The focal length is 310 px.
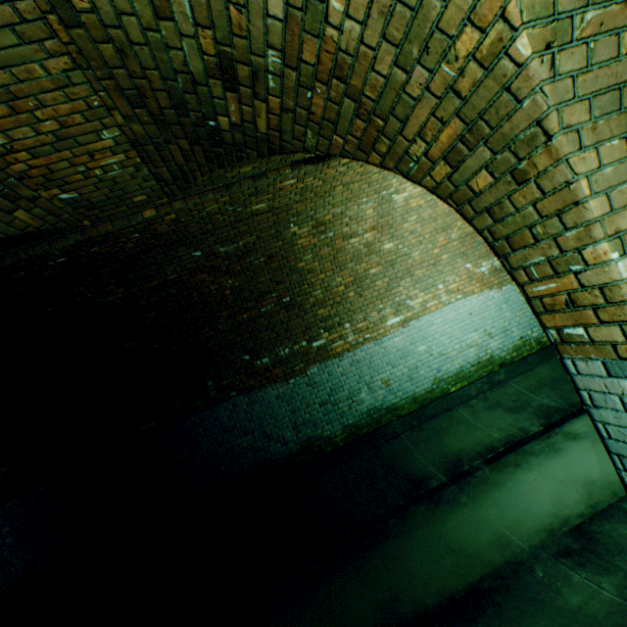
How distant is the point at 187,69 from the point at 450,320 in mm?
6159

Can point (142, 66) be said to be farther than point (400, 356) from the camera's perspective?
No

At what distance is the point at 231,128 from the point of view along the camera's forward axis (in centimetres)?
234

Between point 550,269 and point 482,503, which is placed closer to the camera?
point 550,269

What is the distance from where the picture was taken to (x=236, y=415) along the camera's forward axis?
5809 millimetres

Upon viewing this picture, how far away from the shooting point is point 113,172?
2691 millimetres

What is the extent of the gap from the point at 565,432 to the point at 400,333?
9.85ft

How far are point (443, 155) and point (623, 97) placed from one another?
2.28ft

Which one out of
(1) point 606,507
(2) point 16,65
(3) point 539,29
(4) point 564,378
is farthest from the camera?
(4) point 564,378

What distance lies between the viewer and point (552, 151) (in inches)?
50.2

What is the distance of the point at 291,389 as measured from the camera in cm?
599

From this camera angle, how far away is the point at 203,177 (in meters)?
3.06

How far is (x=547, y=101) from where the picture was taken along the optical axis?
3.86 ft

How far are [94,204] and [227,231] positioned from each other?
1826 mm

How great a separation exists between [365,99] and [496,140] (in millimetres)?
721

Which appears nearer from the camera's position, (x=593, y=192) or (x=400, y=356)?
(x=593, y=192)

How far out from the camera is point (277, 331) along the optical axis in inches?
235

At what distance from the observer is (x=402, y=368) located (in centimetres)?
634

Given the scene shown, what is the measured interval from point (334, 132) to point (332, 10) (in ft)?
2.28

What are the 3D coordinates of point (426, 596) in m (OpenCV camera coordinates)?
(1.16, 2.89, 3.21)

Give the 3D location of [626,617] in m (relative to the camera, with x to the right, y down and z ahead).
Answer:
(2.16, 2.10, 2.16)

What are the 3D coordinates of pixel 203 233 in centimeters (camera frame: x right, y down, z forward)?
(-156, -113, 443)

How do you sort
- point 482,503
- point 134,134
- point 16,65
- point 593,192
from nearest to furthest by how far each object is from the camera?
point 593,192 → point 16,65 → point 134,134 → point 482,503
